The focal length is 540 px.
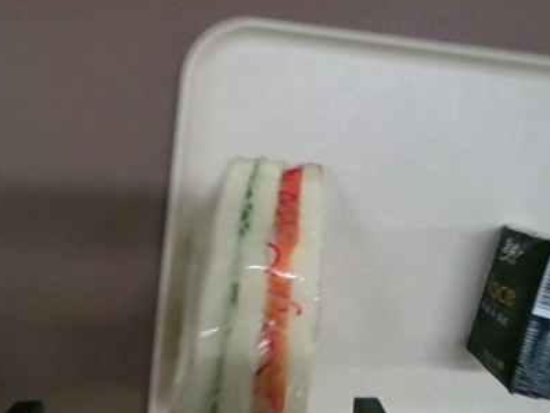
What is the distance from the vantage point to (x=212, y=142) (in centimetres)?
28.4

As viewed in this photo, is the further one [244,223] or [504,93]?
[504,93]

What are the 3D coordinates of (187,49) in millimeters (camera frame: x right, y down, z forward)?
(-46, -83, 281)

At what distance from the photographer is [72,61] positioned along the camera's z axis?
0.921 feet

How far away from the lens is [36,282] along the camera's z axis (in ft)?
0.961

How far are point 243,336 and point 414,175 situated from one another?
0.433 ft

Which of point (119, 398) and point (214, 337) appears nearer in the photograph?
point (214, 337)

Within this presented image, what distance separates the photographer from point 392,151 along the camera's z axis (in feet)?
0.941

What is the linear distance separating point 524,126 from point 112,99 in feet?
0.723

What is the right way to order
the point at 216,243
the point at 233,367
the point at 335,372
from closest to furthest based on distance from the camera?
the point at 233,367 < the point at 216,243 < the point at 335,372

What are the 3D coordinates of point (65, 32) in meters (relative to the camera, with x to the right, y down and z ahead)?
(-0.110, -0.091, 0.279)

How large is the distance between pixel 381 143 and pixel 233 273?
0.374 ft

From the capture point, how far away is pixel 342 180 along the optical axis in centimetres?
28.8

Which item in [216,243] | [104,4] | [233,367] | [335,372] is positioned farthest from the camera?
[335,372]

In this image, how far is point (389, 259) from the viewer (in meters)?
0.293

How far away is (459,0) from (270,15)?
0.100 metres

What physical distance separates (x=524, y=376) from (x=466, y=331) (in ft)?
0.171

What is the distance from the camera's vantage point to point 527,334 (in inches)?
9.71

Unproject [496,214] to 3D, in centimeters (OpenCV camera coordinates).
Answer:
(12.0, 0.4, 29.1)

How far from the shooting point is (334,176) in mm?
287

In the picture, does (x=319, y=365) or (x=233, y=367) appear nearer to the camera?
(x=233, y=367)

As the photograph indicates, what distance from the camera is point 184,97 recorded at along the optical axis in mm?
279

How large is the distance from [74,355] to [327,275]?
146 mm
